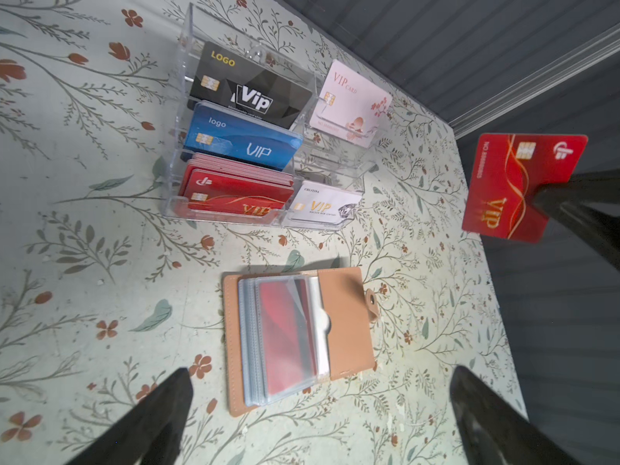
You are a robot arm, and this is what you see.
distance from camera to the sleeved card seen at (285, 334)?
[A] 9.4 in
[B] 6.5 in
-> A
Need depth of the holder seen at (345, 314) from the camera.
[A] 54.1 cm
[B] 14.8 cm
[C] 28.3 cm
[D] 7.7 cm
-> C
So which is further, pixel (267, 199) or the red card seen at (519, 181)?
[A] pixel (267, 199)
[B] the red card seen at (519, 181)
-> A
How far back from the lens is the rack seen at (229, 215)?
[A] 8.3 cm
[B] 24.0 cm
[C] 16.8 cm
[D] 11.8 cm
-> B
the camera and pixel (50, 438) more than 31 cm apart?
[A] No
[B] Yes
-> A
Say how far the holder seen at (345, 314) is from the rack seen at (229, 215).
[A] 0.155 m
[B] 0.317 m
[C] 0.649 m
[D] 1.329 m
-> A
